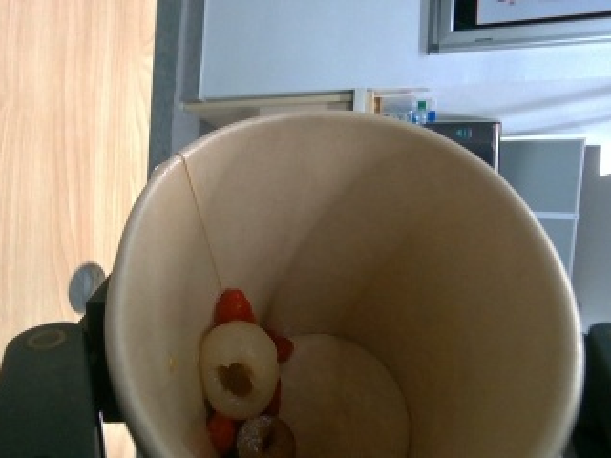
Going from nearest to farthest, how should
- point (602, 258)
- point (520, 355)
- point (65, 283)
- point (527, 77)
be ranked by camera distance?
point (520, 355) < point (65, 283) < point (527, 77) < point (602, 258)

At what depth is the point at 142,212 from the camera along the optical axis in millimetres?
73

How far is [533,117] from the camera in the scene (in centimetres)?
167.6

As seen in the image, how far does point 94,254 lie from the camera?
15.21 inches

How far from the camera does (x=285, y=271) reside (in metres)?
0.135

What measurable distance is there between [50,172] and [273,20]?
53.99 inches

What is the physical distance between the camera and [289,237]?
123mm

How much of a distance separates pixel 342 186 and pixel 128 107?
15.32 inches

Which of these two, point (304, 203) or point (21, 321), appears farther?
point (21, 321)

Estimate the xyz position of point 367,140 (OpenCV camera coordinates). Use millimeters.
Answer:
(14, -20, 96)

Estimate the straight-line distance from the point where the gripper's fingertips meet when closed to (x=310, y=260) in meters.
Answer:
0.021

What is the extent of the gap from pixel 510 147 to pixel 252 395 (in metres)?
2.186

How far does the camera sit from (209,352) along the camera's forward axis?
0.103 meters

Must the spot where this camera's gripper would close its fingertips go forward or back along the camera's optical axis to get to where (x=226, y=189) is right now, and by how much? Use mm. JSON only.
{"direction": "back", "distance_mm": 18}

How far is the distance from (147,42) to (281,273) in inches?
16.50

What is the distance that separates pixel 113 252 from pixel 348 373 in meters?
0.341

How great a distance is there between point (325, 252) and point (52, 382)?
8.6 cm

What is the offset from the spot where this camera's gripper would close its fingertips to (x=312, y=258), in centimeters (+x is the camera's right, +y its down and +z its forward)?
(0.1, 0.3, 2.0)

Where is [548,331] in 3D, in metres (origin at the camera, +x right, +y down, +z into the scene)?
(0.040, 0.017, 0.071)

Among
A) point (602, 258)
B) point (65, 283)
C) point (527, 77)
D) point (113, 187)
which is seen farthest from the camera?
point (602, 258)

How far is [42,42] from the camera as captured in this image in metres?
0.318

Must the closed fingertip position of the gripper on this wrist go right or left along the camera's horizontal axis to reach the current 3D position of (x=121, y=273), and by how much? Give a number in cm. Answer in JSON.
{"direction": "left", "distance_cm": 3.1}

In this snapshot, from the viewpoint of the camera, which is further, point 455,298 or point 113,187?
point 113,187

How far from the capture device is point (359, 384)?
0.467 ft

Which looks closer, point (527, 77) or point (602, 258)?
point (527, 77)

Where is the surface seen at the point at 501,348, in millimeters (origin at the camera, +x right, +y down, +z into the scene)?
(37, 23, 82)

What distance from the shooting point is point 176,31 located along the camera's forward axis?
1.529 m
